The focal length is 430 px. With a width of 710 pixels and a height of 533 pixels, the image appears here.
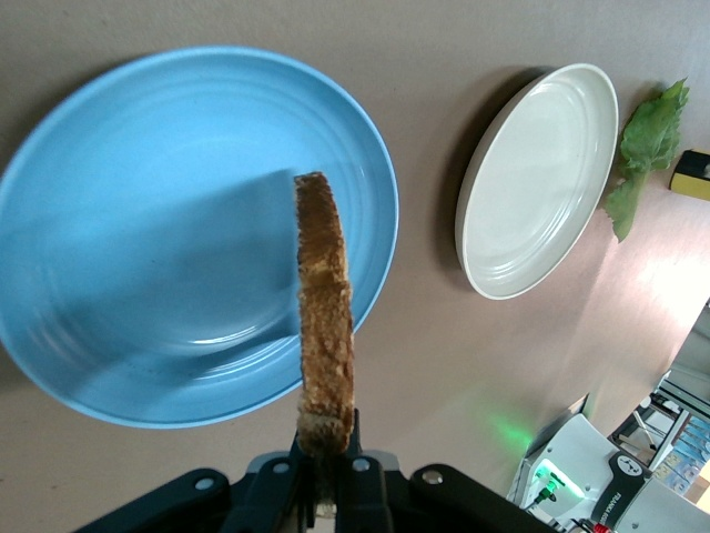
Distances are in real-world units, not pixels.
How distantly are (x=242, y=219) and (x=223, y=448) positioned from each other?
0.172m

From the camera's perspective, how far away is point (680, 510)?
2.068 feet

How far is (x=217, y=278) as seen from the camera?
0.751 ft

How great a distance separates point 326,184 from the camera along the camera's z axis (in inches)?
6.14

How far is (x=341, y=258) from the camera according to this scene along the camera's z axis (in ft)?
0.441

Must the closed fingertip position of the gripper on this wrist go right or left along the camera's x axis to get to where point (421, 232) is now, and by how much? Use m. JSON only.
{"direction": "right", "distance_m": 0.058}

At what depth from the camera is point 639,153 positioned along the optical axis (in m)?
0.471

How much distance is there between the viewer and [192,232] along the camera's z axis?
0.687 feet

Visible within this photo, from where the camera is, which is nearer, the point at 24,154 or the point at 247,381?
the point at 24,154

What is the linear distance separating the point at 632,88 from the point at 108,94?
468mm

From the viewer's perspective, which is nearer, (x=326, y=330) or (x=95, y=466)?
(x=326, y=330)

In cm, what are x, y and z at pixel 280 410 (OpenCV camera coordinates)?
(-5.8, 10.3, 31.8)

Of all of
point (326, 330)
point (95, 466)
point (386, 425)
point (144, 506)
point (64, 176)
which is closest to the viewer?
point (144, 506)

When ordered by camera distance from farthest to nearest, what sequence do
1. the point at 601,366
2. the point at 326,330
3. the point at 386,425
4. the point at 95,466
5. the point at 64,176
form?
the point at 601,366
the point at 386,425
the point at 95,466
the point at 64,176
the point at 326,330

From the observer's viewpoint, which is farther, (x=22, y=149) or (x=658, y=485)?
(x=658, y=485)

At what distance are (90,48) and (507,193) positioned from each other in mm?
306

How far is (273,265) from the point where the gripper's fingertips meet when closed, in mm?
113

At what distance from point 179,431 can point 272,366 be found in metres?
0.071

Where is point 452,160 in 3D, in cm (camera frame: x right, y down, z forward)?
(6.8, -8.1, 31.3)

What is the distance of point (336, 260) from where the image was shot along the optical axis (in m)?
0.133

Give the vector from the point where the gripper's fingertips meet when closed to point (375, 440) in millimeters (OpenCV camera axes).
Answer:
(27, 103, 256)

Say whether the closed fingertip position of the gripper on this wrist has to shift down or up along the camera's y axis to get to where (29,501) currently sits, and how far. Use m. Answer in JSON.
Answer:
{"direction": "down", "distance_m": 0.061}

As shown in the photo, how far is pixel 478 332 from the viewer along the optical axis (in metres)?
0.452

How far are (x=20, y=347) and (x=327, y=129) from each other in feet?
0.564

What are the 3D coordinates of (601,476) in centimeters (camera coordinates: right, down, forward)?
(39.1, 33.0, 68.4)

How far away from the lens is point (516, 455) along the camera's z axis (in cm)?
72.7

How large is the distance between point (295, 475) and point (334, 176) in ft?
0.571
